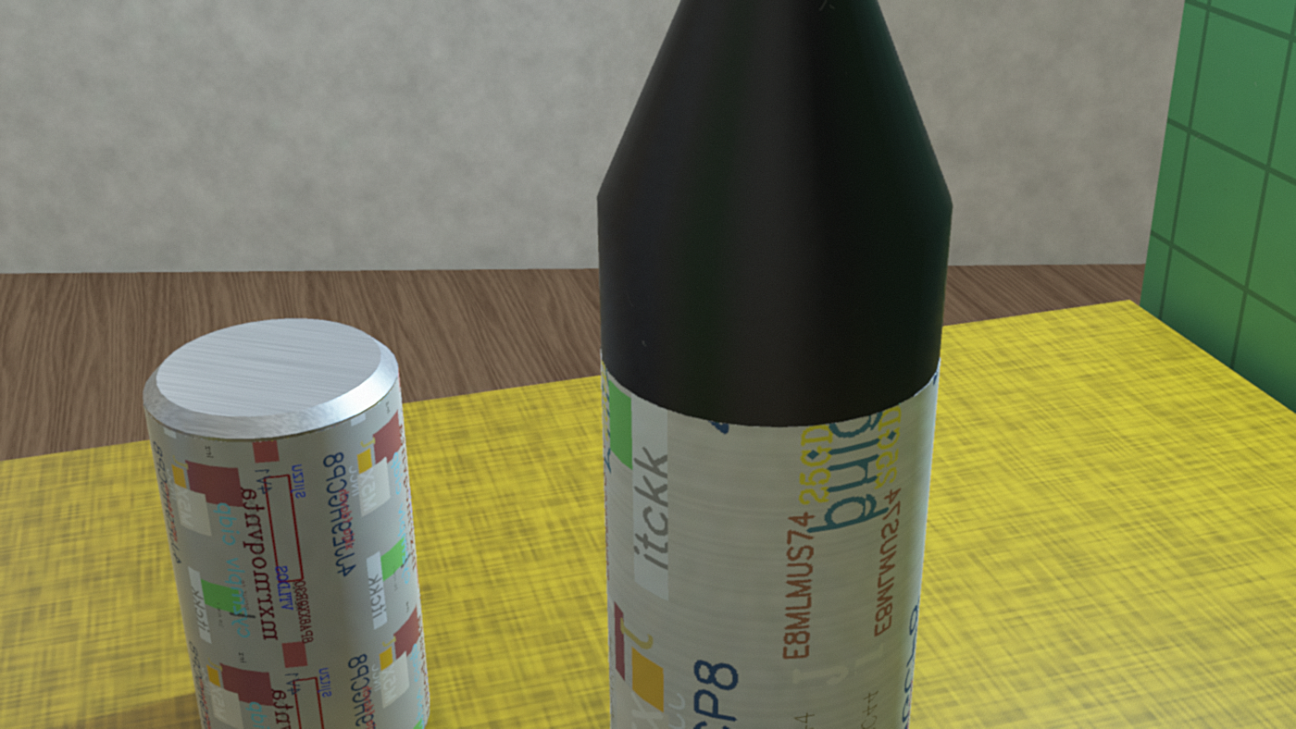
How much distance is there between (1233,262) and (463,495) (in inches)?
14.12

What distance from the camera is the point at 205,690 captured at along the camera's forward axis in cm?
41.6

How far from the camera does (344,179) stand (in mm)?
2710

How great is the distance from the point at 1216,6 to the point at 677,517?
45.4cm

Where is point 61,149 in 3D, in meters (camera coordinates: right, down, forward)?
(-1.049, -0.385, 2.687)

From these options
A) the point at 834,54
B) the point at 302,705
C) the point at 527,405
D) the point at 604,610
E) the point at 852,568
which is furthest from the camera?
the point at 527,405

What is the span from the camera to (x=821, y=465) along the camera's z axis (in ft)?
1.018

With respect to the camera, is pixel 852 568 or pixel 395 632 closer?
pixel 852 568

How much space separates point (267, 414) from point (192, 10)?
2391 millimetres

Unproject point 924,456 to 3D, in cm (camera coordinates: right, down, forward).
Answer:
(6.1, 2.0, 33.1)

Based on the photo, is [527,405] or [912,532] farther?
[527,405]

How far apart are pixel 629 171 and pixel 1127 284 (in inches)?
100.06

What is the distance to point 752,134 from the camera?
28.9 cm

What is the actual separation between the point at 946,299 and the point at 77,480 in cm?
219.9

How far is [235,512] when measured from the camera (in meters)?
0.379

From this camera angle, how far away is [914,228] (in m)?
0.299

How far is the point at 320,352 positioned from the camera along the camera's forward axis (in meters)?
0.403

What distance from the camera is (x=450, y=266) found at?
9.141 ft

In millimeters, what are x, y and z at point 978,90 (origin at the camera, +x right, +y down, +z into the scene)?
(580, -481, 2634)

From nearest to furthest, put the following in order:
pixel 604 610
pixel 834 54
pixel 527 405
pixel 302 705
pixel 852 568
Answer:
pixel 834 54
pixel 852 568
pixel 302 705
pixel 604 610
pixel 527 405

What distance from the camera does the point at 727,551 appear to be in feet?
1.051

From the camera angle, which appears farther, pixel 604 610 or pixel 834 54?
pixel 604 610

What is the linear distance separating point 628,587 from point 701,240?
93 mm
